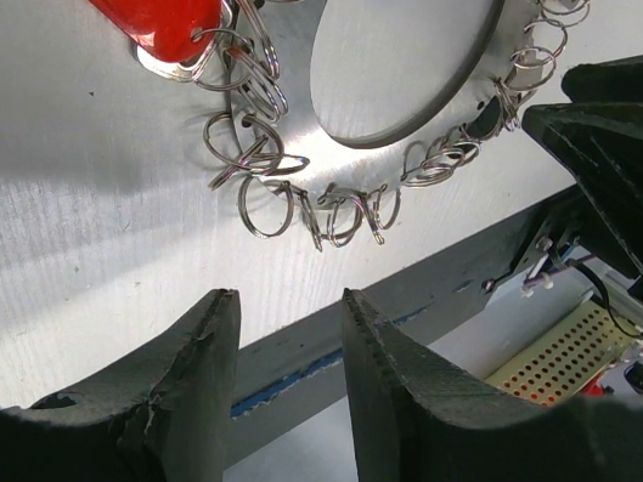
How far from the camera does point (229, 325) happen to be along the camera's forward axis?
0.127 metres

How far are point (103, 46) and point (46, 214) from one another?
0.151 feet

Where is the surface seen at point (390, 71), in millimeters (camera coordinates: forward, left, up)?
(187, -24, 60)

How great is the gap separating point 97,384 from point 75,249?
0.077 m

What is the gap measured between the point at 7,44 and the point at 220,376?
8.3cm

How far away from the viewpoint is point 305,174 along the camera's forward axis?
0.190 m

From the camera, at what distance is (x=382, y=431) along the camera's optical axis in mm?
84

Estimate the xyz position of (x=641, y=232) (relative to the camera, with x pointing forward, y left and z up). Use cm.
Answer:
(18.3, -10.8, 0.3)

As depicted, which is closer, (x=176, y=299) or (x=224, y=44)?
(x=224, y=44)

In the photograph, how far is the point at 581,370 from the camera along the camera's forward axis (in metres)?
0.719

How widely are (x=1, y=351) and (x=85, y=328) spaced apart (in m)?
0.025

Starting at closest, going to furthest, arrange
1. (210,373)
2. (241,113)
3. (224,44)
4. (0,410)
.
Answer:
(0,410), (210,373), (224,44), (241,113)

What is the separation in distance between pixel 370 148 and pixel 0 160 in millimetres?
128

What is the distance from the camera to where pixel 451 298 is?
0.399 meters

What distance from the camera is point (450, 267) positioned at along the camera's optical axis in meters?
0.358

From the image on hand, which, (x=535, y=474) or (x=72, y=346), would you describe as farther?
(x=72, y=346)

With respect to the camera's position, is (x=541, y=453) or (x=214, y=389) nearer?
(x=541, y=453)

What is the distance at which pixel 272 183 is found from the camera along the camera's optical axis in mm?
181

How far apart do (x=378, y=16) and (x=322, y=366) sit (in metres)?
0.213

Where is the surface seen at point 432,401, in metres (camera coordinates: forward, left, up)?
(0.072, -0.015, -0.021)

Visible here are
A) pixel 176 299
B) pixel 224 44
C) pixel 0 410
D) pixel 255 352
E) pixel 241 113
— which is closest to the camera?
pixel 0 410

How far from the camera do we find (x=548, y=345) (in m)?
0.749

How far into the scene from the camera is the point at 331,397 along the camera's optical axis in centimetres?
36.5
